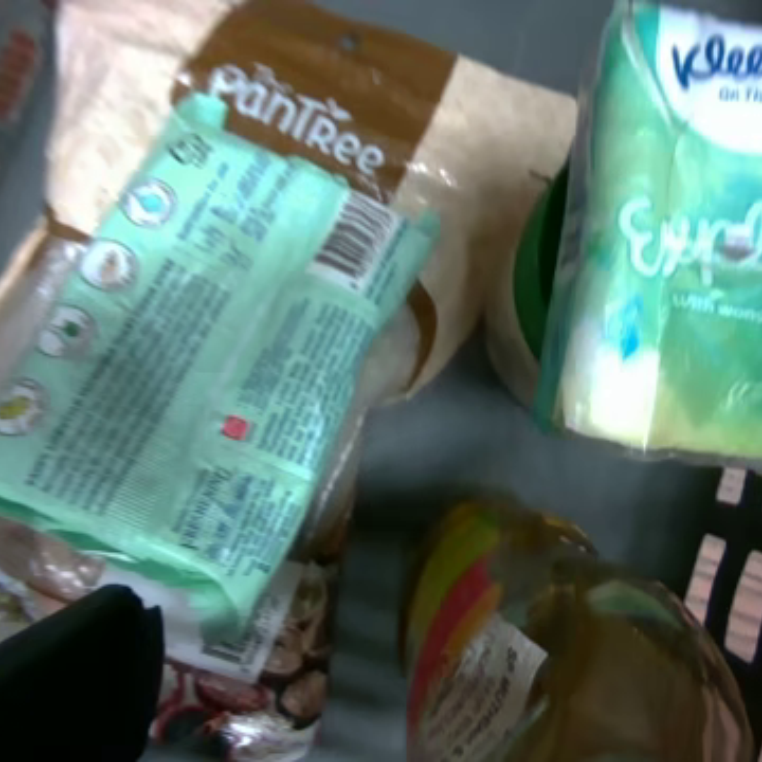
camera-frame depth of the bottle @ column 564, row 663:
9 centimeters
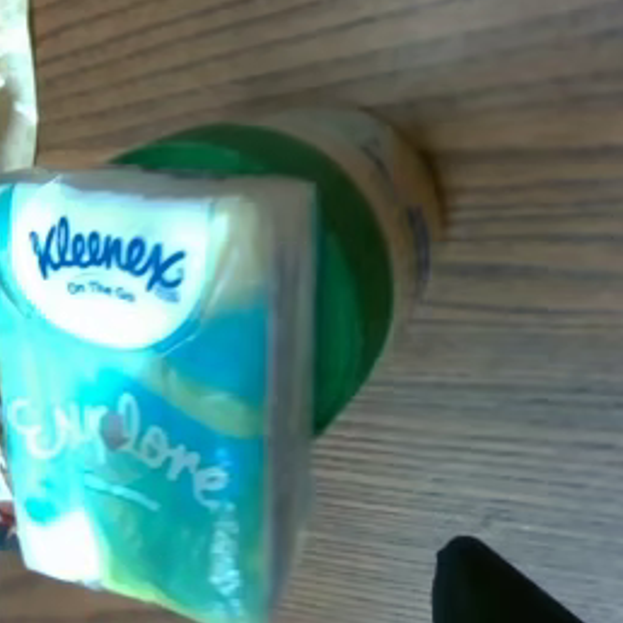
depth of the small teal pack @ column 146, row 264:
12 centimeters
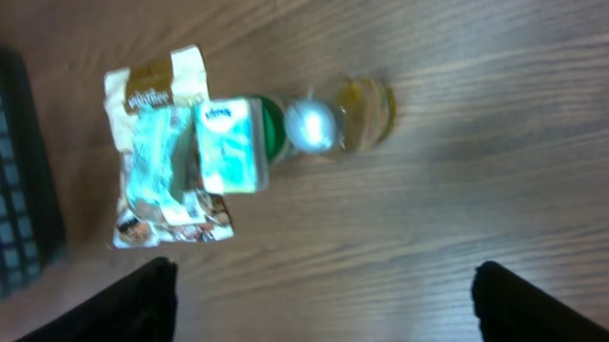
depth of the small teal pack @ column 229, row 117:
28 centimeters
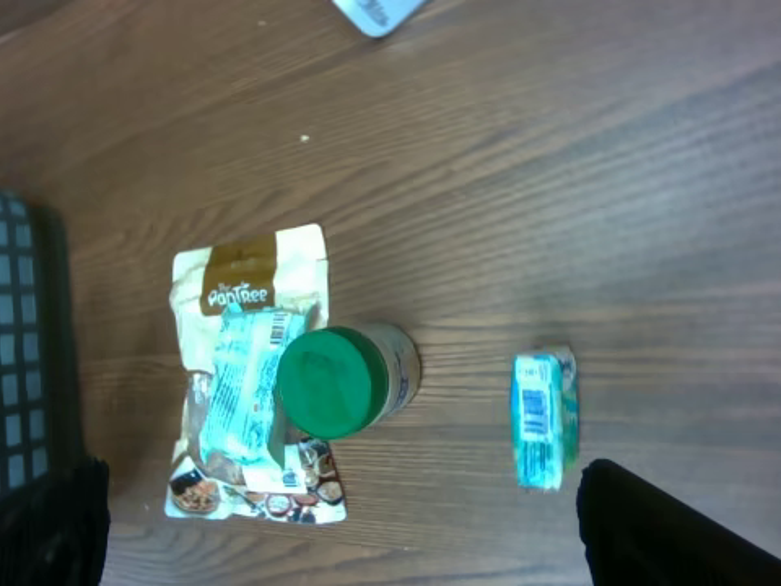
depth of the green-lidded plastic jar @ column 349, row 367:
31 centimeters
